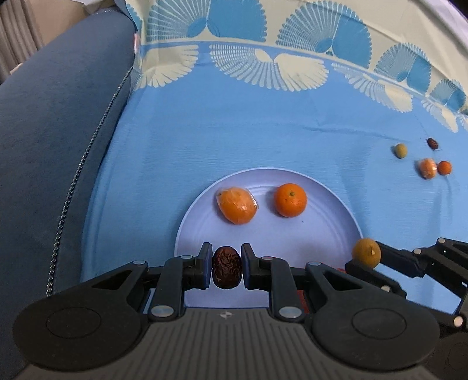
Q1. Nearer to camera: the dark red date, or the small green fruit seen at (400, 150)? Reply in plain English.
A1. Going with the dark red date.

Q2. Is the wrapped orange fruit seen at (237, 205)'s width under 80mm? (Y/N)
A2. Y

Q3. So which is further, the round tan fruit seen at (366, 253) or the pale blue plate? Reply in plain English.
A3. It would be the pale blue plate.

